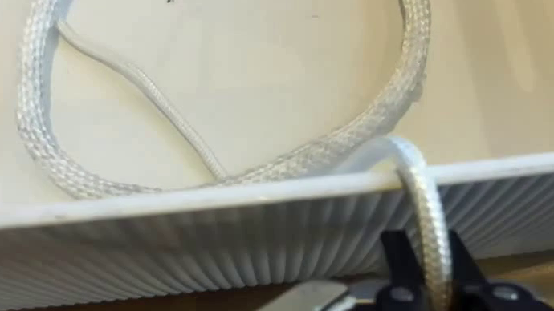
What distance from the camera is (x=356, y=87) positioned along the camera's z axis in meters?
0.338

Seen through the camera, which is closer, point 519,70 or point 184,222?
point 184,222

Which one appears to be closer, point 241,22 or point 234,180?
point 234,180

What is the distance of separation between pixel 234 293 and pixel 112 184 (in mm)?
84

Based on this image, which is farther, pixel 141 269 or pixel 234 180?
pixel 234 180

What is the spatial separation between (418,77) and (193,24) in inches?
5.24

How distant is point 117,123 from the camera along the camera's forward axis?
0.330 m

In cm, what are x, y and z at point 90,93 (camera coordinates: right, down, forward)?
(-10.2, -3.3, 33.7)

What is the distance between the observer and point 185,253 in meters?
0.184

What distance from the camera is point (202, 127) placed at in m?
0.328

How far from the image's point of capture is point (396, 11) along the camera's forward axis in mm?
360

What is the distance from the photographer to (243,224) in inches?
6.32

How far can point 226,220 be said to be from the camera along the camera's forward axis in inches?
6.04

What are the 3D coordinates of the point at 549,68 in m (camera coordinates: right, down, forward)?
(0.164, -0.053, 0.349)

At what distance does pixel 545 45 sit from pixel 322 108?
147 mm

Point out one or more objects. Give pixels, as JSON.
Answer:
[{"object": "white cord", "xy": [427, 209]}]

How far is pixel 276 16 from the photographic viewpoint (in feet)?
1.162
